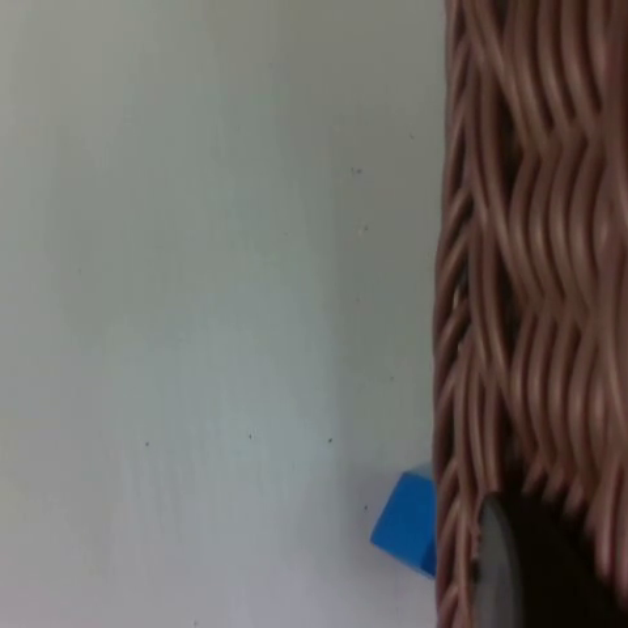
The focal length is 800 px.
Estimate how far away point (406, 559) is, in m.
0.269
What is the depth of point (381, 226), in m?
0.276
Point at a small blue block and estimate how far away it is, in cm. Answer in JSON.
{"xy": [403, 533], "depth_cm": 27.4}
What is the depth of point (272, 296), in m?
0.258
